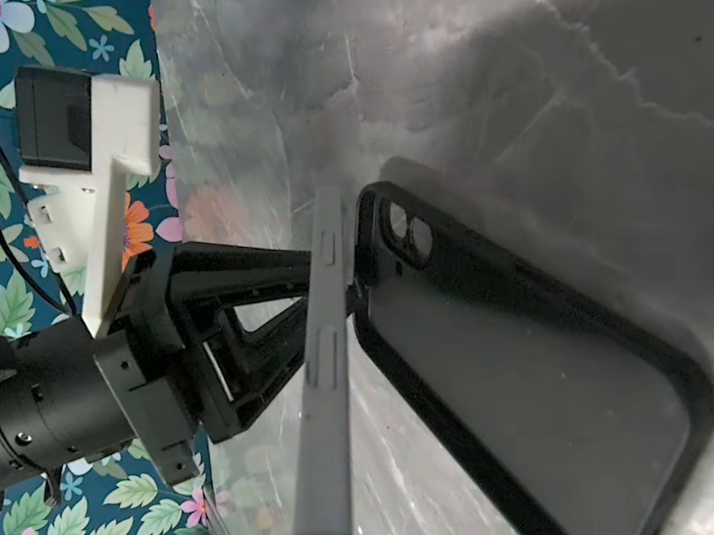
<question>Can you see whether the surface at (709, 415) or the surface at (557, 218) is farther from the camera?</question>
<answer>The surface at (557, 218) is further.</answer>
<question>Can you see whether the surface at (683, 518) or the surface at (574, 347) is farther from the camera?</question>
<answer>The surface at (574, 347) is further.</answer>
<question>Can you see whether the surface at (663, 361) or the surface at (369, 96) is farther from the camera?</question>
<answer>The surface at (369, 96) is further.</answer>
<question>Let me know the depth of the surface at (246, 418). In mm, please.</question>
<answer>231 millimetres from the camera.</answer>
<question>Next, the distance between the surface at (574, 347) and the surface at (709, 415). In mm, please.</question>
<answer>I get 35 millimetres.</answer>
